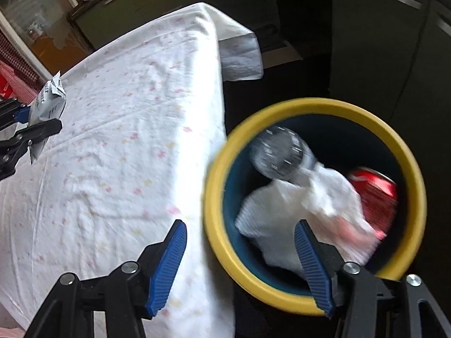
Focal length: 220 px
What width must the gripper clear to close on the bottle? 6.1 centimeters
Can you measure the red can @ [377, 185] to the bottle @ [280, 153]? 11.2 centimeters
